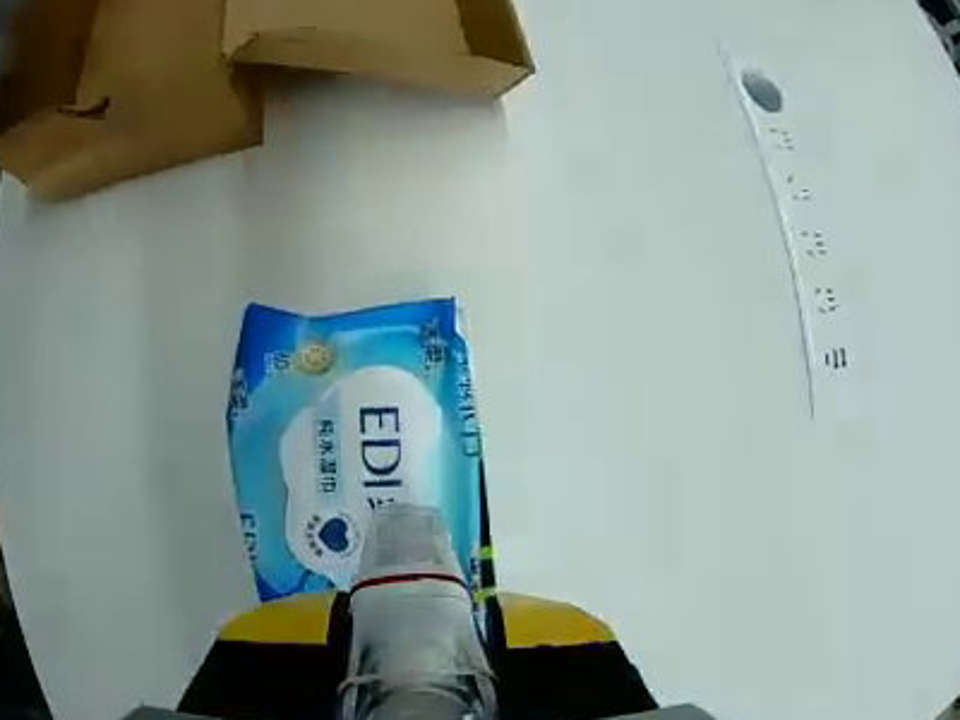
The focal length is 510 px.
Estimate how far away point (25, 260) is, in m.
0.267
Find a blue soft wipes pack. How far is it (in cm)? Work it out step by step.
Location: (351, 411)
Edge pixels: (230, 454), (479, 436)
Size in the image = sqrt((479 - 230)**2 + (454 - 436)**2) = 250 px
Actual size ~ 11.8 cm
Depth = focal length * actual size / size in the image = 510 * 11.8 / 250 = 24.1 cm
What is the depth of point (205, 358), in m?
0.263
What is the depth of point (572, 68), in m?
0.280
